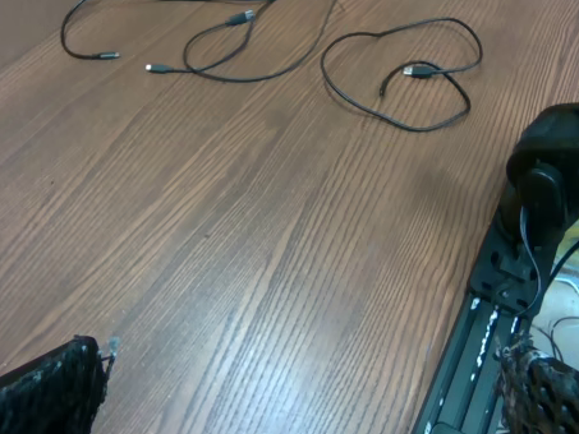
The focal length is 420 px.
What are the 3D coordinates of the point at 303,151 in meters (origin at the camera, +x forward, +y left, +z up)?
(0.541, -0.019, 0.086)

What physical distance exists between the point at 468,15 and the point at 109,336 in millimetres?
717

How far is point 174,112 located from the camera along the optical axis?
58.9 cm

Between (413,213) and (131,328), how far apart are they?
1.091 ft

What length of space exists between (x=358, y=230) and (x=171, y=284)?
214mm

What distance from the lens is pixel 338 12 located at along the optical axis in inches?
27.59

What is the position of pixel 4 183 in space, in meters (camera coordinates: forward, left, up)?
(0.536, 0.359, 0.043)

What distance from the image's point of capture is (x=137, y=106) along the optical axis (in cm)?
59.8

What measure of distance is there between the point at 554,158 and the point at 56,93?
643mm

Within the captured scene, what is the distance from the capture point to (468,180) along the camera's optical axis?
50.5 centimetres

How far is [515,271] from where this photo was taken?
0.404 m

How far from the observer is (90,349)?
0.094 m

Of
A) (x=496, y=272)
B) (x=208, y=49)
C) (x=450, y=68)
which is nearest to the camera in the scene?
(x=496, y=272)

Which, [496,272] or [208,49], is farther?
[208,49]

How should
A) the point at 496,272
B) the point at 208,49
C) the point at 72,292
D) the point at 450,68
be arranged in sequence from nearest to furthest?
1. the point at 496,272
2. the point at 72,292
3. the point at 450,68
4. the point at 208,49

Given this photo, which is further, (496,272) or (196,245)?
(196,245)

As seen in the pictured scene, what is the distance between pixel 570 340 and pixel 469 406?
3.191 feet

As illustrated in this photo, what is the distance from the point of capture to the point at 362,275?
0.445m

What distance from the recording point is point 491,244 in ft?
1.395

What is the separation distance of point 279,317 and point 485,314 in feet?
0.667

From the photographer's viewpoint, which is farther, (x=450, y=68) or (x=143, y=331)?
(x=450, y=68)

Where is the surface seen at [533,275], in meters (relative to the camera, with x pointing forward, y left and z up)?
(0.406, -0.246, -0.059)

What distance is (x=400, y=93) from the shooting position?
0.590 metres
